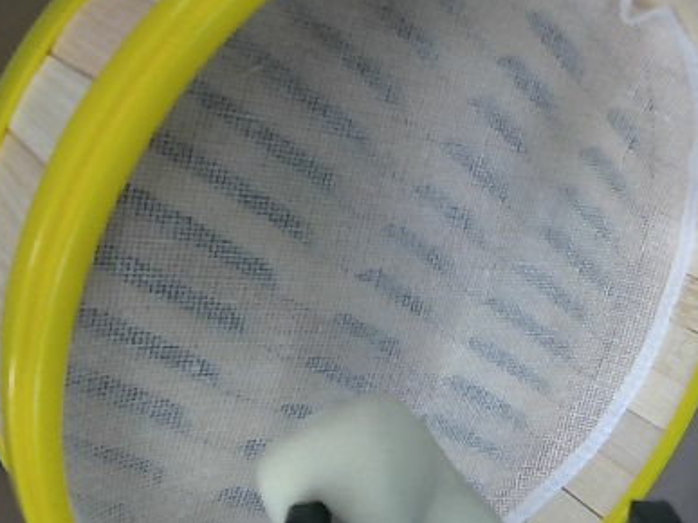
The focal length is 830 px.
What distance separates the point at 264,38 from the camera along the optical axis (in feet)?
0.647

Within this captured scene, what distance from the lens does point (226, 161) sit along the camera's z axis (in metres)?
0.205

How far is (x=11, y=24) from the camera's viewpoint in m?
0.185

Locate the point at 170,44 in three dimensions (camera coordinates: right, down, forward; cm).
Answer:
(-3.0, -3.6, 14.1)

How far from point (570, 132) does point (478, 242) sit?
45mm

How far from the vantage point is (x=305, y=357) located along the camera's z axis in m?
0.241

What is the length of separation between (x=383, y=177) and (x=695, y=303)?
12.0 centimetres

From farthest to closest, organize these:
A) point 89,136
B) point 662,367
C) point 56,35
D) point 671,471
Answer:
1. point 671,471
2. point 662,367
3. point 56,35
4. point 89,136

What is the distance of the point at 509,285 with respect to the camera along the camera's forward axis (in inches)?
10.75

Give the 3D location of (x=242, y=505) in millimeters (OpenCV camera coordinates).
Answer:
(-30, 69, 241)

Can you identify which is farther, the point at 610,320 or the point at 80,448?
the point at 610,320

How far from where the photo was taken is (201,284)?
0.701ft

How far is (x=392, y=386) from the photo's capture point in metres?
0.265

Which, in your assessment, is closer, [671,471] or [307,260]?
[307,260]

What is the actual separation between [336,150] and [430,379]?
0.090 m

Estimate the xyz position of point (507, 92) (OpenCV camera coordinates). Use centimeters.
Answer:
(4.6, -4.9, 24.0)

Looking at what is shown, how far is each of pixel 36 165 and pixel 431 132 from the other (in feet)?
0.374

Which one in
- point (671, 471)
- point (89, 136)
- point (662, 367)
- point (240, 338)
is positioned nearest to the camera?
point (89, 136)

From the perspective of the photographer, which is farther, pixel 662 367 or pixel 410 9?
pixel 662 367

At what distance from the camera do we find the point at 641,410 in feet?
0.932

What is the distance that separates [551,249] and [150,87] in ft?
0.547

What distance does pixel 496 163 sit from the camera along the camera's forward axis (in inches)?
9.92

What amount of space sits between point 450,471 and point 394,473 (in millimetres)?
19
